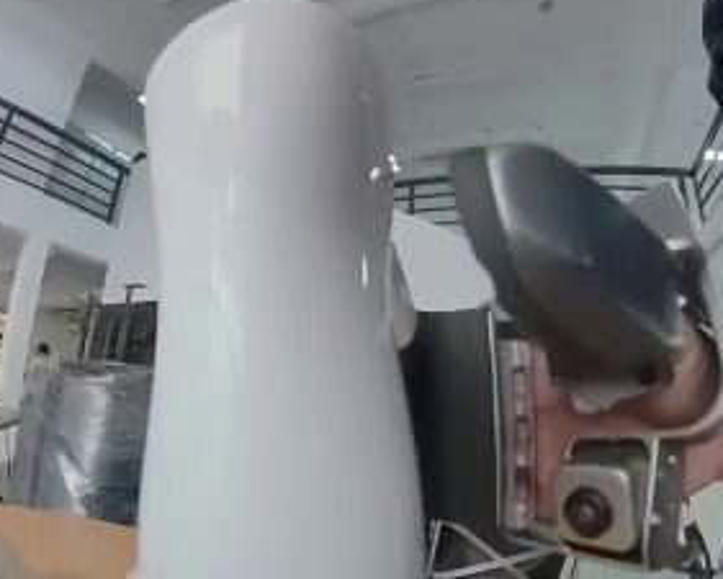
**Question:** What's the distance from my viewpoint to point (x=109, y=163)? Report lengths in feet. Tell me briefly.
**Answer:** Estimated at 18.1 feet.

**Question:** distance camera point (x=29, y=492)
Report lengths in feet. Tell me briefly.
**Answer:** Maybe 4.0 feet.

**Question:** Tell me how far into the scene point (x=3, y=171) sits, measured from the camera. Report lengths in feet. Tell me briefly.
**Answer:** Around 12.6 feet.

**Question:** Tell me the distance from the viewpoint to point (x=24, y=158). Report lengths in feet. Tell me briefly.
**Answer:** Depth: 13.9 feet.

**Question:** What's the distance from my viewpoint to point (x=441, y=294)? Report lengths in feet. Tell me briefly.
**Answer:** Estimated at 10.5 feet.

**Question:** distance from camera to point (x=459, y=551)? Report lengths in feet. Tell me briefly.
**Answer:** I'd say 5.5 feet.

